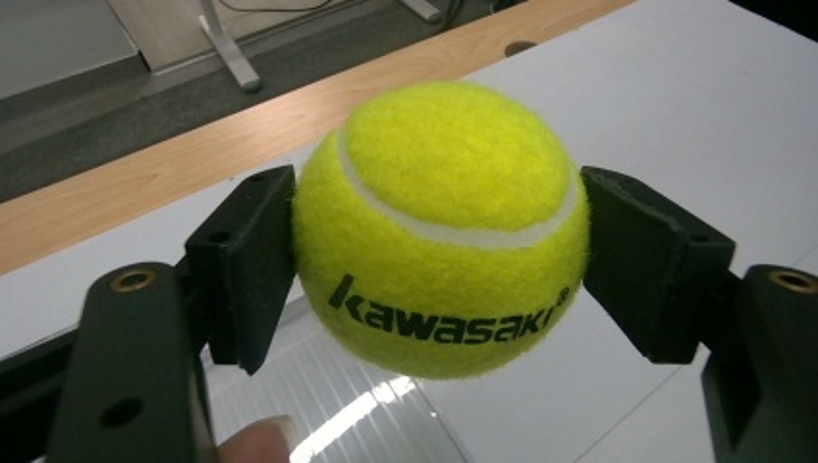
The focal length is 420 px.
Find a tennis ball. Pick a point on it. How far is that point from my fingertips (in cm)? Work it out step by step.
Where the fingertips would meet: at (427, 213), depth ≈ 10.8 cm
Tennis ball: at (440, 205), depth ≈ 8.2 cm
Ahead = object depth - fingertip depth = 8.2 - 10.8 = -2.6 cm
Right of the fingertips ≈ 0.1 cm
Down from the fingertips ≈ 0.0 cm
Total distance = √(ahead² + right² + down²) = √((-2.6)² + 0.1² + 0.0²) = 2.6 cm
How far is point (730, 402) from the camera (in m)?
0.07
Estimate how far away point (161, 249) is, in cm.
30.1
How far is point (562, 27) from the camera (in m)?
0.51
